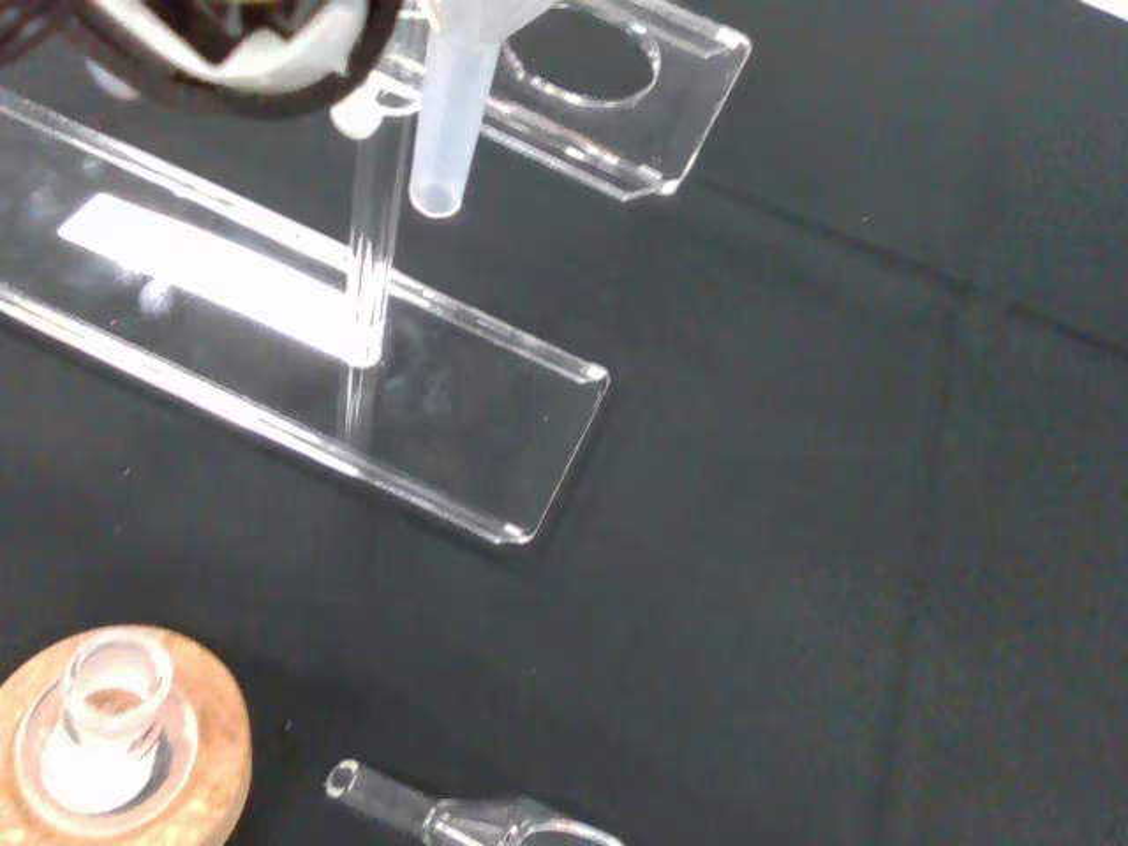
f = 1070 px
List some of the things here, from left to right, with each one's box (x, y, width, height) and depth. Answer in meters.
- clear acrylic stand: [0, 0, 749, 545], 0.457 m
- clear glass tube: [345, 21, 80, 347], 0.359 m

